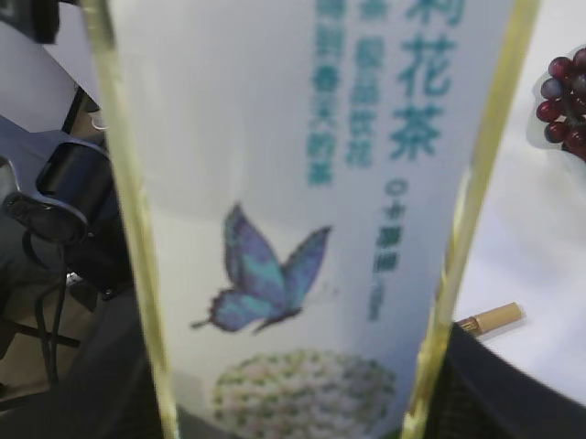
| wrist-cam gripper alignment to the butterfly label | 0.005m left, then 0.042m up |
